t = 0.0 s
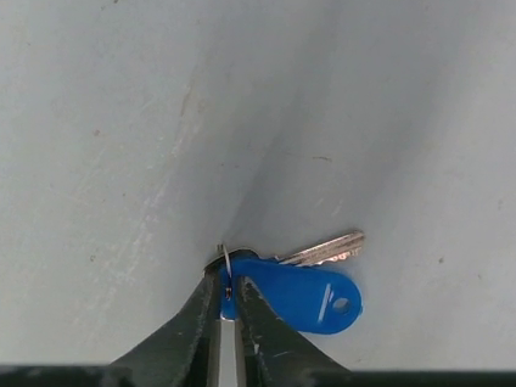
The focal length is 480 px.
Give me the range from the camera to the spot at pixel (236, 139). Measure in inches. 5.9
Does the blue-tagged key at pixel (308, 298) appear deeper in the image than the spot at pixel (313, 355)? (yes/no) yes
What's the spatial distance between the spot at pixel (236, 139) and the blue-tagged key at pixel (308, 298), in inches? 2.2
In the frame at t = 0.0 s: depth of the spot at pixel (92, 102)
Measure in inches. 5.7
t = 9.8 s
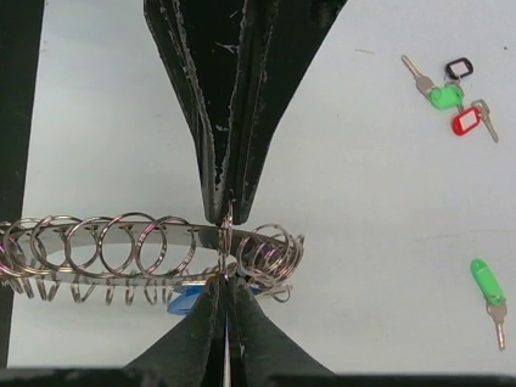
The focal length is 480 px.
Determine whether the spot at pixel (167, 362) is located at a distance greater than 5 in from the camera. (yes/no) no
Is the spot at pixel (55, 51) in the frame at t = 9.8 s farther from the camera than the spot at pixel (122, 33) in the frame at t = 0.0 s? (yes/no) yes
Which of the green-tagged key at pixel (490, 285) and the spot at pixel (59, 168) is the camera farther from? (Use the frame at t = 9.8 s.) green-tagged key at pixel (490, 285)
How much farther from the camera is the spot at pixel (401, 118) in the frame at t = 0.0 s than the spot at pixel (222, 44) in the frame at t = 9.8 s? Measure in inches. 1.2
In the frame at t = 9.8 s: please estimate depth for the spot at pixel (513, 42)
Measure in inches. 24.5
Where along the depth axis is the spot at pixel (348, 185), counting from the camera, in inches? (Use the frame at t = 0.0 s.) 6.0
